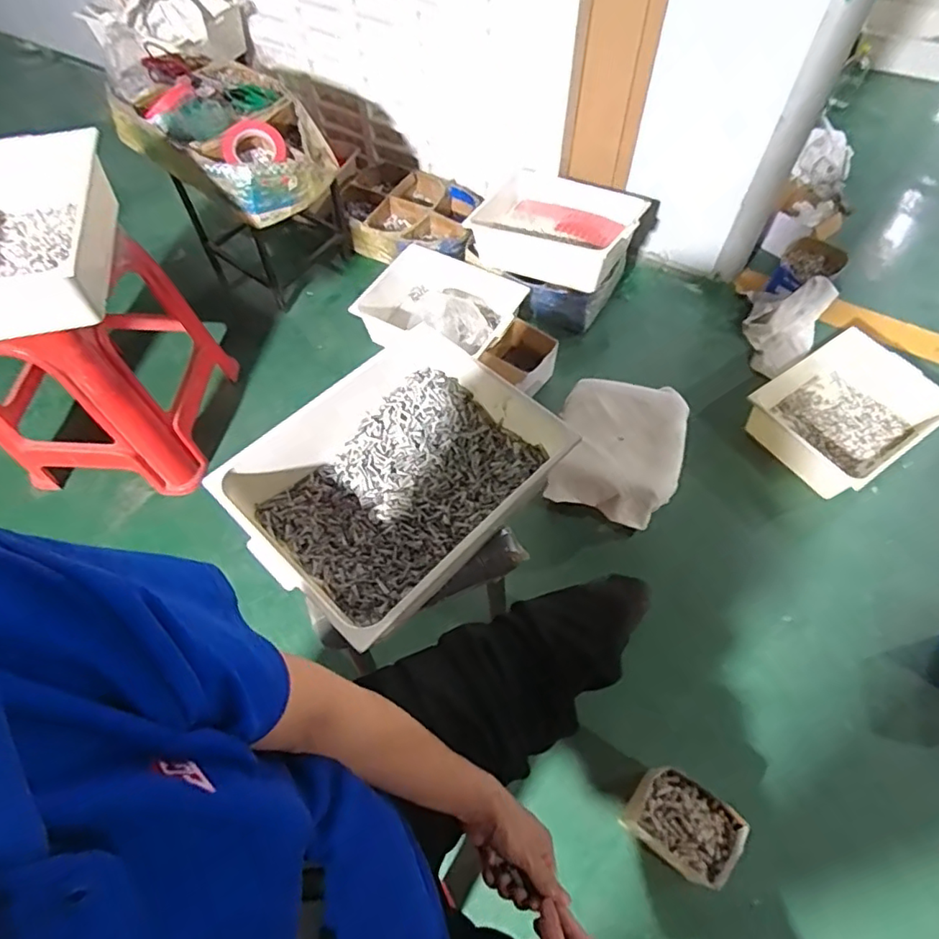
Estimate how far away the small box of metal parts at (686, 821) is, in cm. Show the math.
Edge pixels: (634, 789), (737, 863)
Physical size ≈ 19.9 cm
Size in the image = √((737 − 634)² + (863 − 789)²) = 127 px
Focal length ≈ 580 px
Distance from the camera = focal length × physical size ÷ size in the image = 580 × 19.9 ÷ 127 = 90.9 cm
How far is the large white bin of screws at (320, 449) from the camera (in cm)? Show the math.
Edge pixels: (488, 367), (276, 581)
Physical size ≈ 37.8 cm
Size in the image = √((488 − 276)² + (581 − 367)²) = 301 px
Distance from the camera = focal length × physical size ÷ size in the image = 580 × 37.8 ÷ 301 = 72.8 cm
